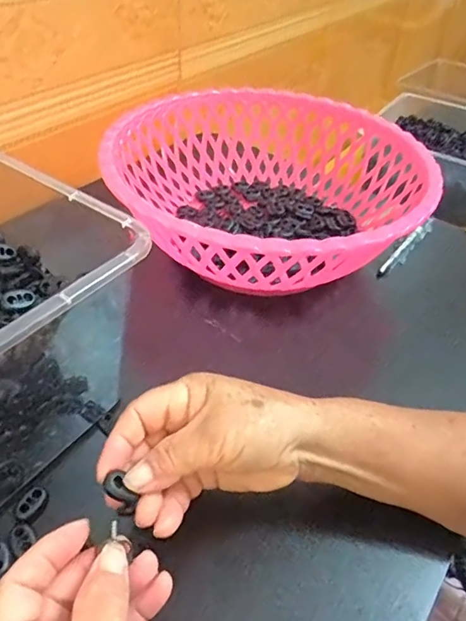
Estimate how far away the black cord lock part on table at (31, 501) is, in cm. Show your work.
Endpoints: (45, 490), (16, 519)
Physical size ≈ 2.6 cm
Apparent size = √((45 − 16)² + (519 − 490)²) = 41 px
Focal length ≈ 500 px
Distance = focal length × physical size ÷ apparent size = 500 × 2.6 ÷ 41 = 31.7 cm
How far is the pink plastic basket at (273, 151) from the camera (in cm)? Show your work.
Endpoints: (103, 181), (443, 181)
Physical size ≈ 33.5 cm
Apparent size = 443 − 103 = 340 px
Distance = focal length × physical size ÷ apparent size = 500 × 33.5 ÷ 340 = 49.3 cm
